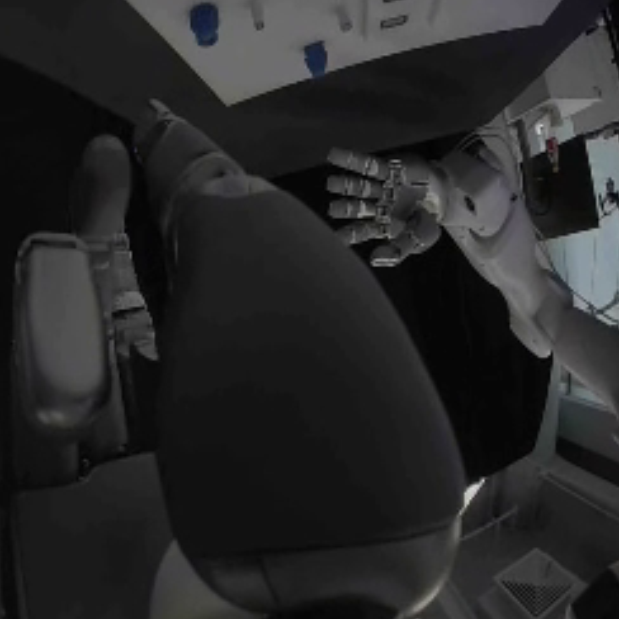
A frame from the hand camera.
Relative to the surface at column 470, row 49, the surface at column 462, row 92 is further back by 131 millimetres.
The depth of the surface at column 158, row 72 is 258 millimetres.
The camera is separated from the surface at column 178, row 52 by 233 millimetres.
